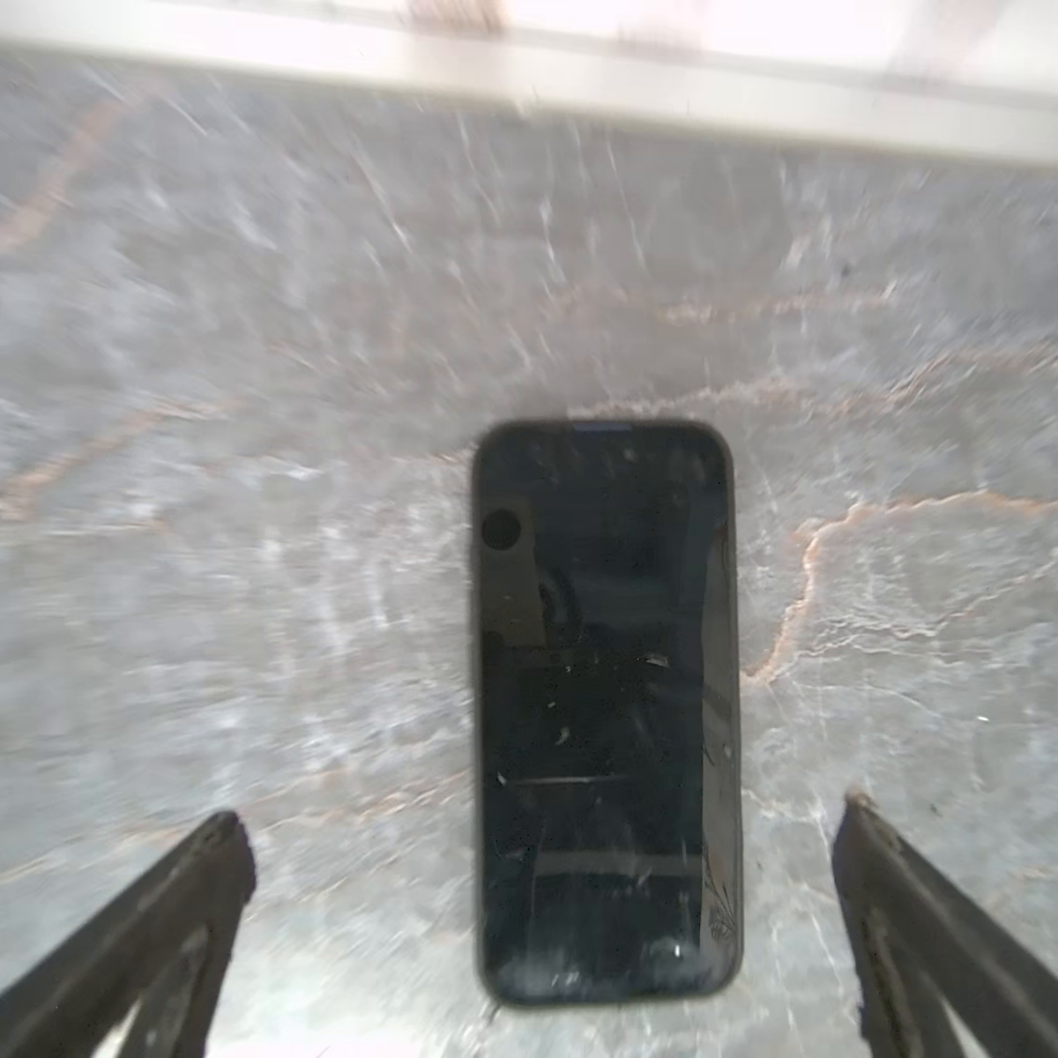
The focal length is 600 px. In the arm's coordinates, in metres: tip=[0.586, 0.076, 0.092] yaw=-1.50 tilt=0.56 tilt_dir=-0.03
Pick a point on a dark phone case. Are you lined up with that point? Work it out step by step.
Dark phone case: pixel (548, 982)
Going straight down, the gripper lands at: (515, 723)
Gap right in the picture: about 0.009 m
Gap up in the picture: about -0.068 m
Picture right, in the arm's axes = (cos(yaw), sin(yaw)) = (cos(-1.50), sin(-1.50)) = (0.071, -0.997)
Picture up, in the arm's axes = (-sin(yaw), cos(yaw)) = (0.997, 0.071)
Move = gap right * picture right + gap up * picture up = 0.009 * (0.071, -0.997) + (-0.068) * (0.997, 0.071) = (-0.067, -0.014) m
Goal = tip + move = (0.586, 0.076) + (-0.067, -0.014) = (0.519, 0.062) m
Length of the move = sqrt((-0.067)^2 + (-0.014)^2) = 0.068 m
Lined up (within 0.02 m)? 0.068 >= 0.02, so no
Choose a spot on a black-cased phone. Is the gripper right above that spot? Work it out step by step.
Black-cased phone: pixel (607, 655)
Going straight down, the gripper lands at: (515, 723)
Gap right in the picture: about 0.026 m
Gap up in the picture: about 0.017 m
Picture right, in the arm's axes = (cos(yaw), sin(yaw)) = (cos(-1.50), sin(-1.50)) = (0.071, -0.997)
Picture up, in the arm's axes = (-sin(yaw), cos(yaw)) = (0.997, 0.071)
Move = gap right * picture right + gap up * picture up = 0.026 * (0.071, -0.997) + 0.017 * (0.997, 0.071) = (0.019, -0.025) m
Goal = tip + move = (0.586, 0.076) + (0.019, -0.025) = (0.605, 0.051) m
Length of the move = sqrt(0.019^2 + (-0.025)^2) = 0.031 m
Lined up (within 0.02 m)? 0.031 >= 0.02, so no
